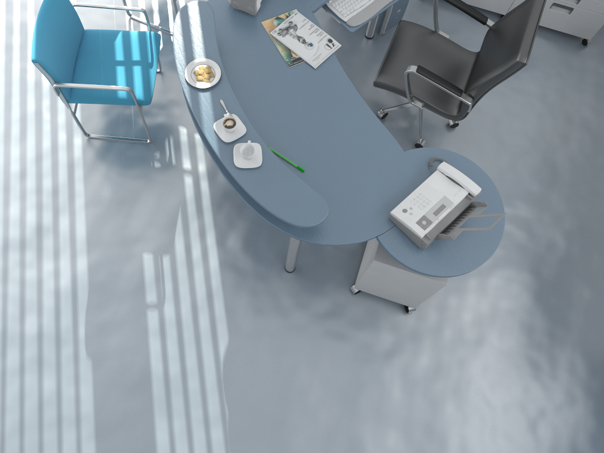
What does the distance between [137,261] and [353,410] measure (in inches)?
56.2

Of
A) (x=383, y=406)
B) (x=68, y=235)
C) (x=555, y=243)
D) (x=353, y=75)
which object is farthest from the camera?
(x=353, y=75)

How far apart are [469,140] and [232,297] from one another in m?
1.81

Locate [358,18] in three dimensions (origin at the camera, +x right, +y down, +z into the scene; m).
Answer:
(0.30, -1.09, 2.75)

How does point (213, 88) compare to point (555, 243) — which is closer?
point (213, 88)

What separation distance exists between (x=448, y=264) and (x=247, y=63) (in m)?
1.33

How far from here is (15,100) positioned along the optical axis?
10.5 feet

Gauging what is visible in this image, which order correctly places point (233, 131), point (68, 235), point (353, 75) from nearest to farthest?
point (233, 131)
point (68, 235)
point (353, 75)

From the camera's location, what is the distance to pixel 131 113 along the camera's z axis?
3242 millimetres

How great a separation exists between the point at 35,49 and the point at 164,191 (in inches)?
38.5

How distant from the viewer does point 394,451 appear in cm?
268

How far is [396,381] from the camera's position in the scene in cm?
280

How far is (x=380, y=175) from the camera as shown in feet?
7.78

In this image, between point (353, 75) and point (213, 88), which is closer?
point (213, 88)

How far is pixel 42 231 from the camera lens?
2.94m

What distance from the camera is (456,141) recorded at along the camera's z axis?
3.35 metres

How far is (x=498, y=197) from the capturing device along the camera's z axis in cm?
238

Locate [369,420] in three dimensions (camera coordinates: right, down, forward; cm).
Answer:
(35, 101, 272)

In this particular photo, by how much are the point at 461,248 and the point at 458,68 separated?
1.30m

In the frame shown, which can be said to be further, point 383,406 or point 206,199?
point 206,199

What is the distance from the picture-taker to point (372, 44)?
357cm

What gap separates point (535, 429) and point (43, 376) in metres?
2.58

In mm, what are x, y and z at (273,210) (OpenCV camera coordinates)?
(-116, -66, 2119)
